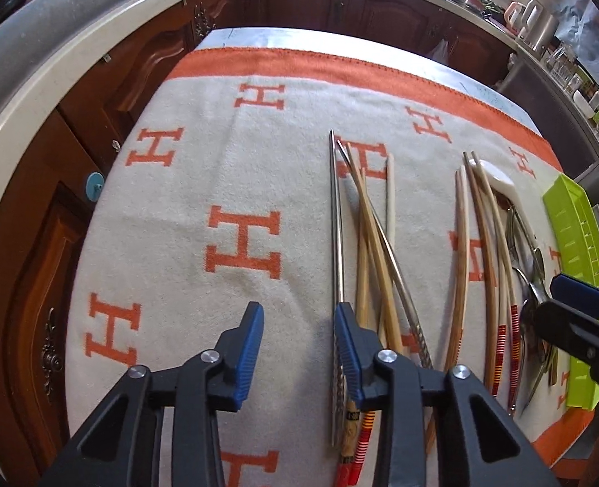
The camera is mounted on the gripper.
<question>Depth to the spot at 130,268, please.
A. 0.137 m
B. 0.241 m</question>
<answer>A</answer>
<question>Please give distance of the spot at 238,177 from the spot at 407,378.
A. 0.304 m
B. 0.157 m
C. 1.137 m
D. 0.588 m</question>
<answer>B</answer>
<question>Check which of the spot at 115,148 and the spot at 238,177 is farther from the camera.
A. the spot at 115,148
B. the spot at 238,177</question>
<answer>A</answer>
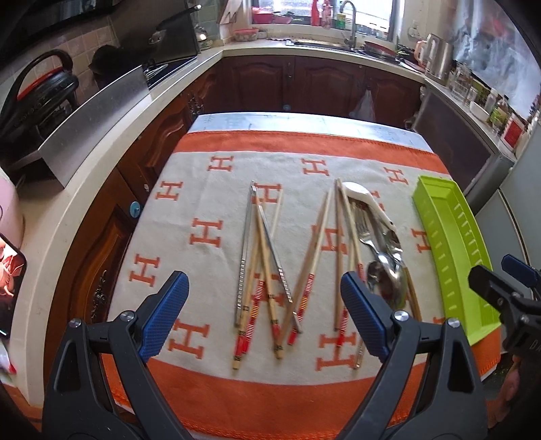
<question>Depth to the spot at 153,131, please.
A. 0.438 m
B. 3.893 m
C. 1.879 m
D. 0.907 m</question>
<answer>A</answer>
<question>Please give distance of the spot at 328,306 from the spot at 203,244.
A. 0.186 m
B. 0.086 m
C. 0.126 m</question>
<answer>A</answer>
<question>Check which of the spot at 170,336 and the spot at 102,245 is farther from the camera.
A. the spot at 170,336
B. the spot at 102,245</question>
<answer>B</answer>
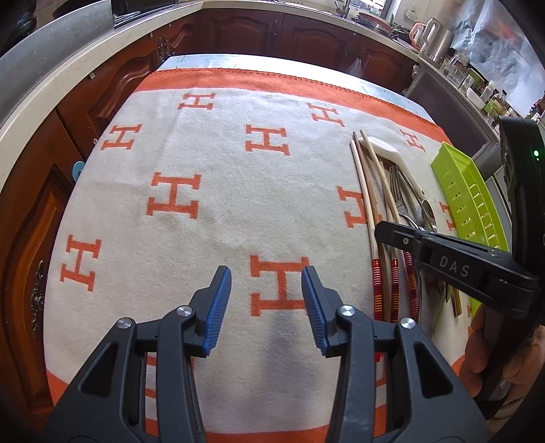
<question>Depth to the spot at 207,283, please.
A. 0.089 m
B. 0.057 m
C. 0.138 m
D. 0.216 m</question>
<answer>C</answer>
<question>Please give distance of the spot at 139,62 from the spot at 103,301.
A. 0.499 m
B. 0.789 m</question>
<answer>A</answer>
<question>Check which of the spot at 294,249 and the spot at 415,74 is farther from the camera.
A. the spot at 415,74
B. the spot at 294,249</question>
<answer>A</answer>
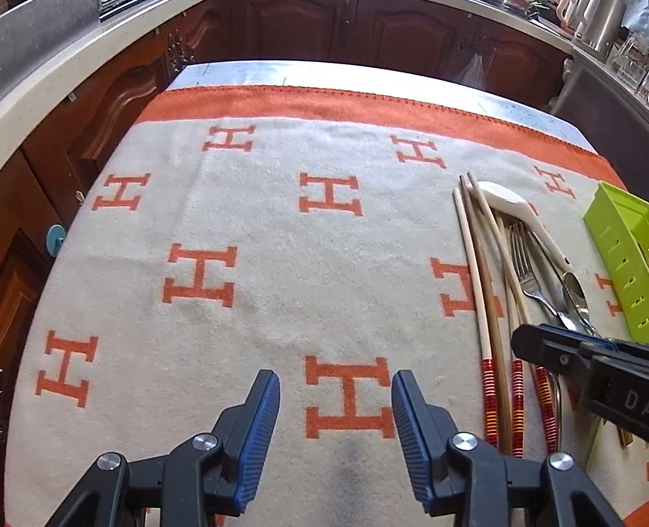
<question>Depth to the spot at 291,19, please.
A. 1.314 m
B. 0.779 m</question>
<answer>B</answer>
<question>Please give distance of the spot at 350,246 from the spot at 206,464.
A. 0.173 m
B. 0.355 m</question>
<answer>A</answer>
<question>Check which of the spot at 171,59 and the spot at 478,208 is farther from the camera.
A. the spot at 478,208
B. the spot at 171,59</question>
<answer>B</answer>
